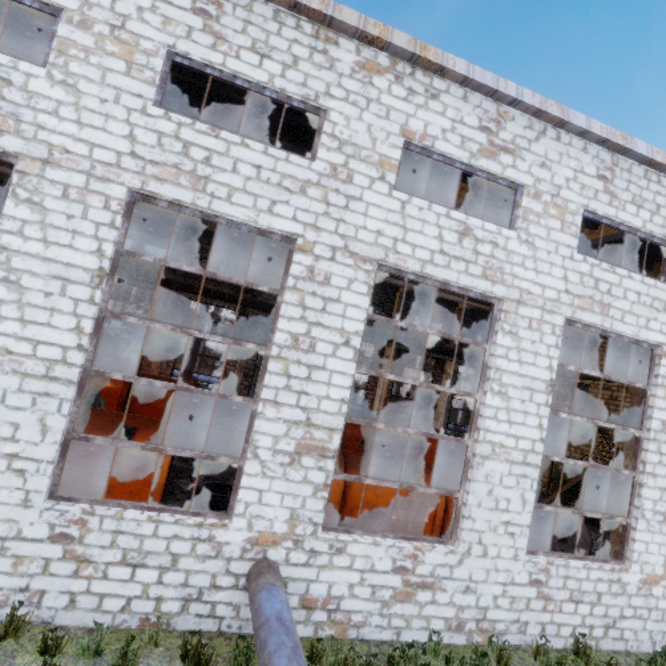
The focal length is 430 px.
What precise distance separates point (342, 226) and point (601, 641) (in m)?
10.5

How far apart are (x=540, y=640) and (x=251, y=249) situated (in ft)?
72.7

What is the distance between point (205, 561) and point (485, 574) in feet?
18.1

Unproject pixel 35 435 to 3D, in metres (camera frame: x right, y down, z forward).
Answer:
(-4.59, 1.57, 6.58)

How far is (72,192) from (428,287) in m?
6.88

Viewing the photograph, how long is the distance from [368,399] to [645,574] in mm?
18362

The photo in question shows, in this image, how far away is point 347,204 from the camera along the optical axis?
8.02m

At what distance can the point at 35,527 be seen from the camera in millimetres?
6557

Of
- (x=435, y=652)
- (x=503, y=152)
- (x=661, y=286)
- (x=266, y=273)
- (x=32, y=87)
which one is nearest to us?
(x=32, y=87)

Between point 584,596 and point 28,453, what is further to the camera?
point 584,596

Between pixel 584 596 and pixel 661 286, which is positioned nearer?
pixel 584 596

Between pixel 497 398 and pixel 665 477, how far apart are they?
4.97 metres

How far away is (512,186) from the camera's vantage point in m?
9.14

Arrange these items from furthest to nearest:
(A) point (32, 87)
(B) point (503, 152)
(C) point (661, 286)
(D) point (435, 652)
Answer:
(C) point (661, 286), (B) point (503, 152), (D) point (435, 652), (A) point (32, 87)

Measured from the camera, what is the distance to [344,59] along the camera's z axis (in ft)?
26.5

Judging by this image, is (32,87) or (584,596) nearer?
(32,87)

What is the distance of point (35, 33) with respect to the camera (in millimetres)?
10584

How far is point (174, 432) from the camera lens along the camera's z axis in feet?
33.5

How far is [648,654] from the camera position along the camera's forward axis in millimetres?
9657

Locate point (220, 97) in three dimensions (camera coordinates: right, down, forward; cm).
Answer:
(-310, -646, 1158)

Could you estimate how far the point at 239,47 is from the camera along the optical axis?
24.7 feet

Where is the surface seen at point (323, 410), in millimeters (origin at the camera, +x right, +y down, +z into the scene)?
(-173, 1405, 7814)

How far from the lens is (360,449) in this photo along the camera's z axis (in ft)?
63.3
